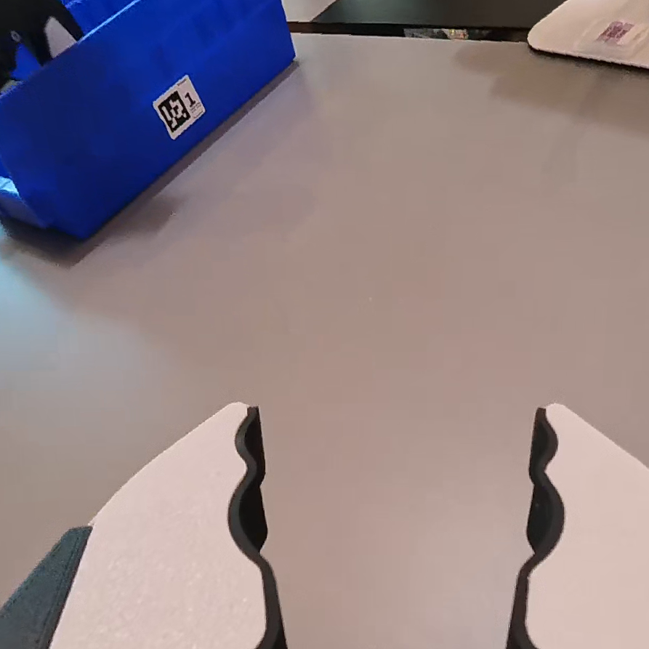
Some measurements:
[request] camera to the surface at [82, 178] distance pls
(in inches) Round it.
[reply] 19 inches
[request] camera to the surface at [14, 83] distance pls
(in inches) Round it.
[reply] 19 inches
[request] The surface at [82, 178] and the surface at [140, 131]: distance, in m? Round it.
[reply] 0.06 meters
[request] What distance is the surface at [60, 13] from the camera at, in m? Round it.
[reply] 0.50 meters
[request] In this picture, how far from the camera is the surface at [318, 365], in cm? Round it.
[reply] 31 centimeters
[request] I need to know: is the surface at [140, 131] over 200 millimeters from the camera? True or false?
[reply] true
